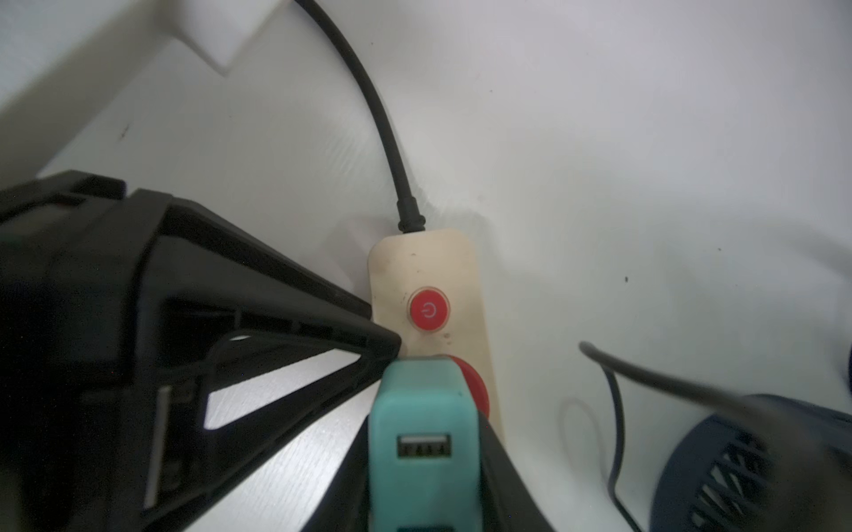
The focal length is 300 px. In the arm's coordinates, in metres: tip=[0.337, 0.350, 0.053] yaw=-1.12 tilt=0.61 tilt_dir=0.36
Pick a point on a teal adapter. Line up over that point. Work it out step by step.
Teal adapter: at (422, 409)
Where the gripper would land: (424, 431)
Error right in the picture ≈ -0.002 m
Error up in the picture ≈ 0.014 m
Picture right, in the arm's axes = (cos(yaw), sin(yaw)) = (cos(-1.12), sin(-1.12)) = (0.436, -0.900)
Picture up, in the arm's axes = (-sin(yaw), cos(yaw)) = (0.900, 0.436)
Move = error right × picture right + error up × picture up = -0.002 × (0.436, -0.900) + 0.014 × (0.900, 0.436) = (0.012, 0.008) m
Target = tip + move = (0.337, 0.350) + (0.012, 0.008) = (0.349, 0.358) m
Length of the move = √(0.012² + 0.008²) = 0.014 m
Lined up before moving (within 0.02 m)? 0.014 < 0.02, so yes
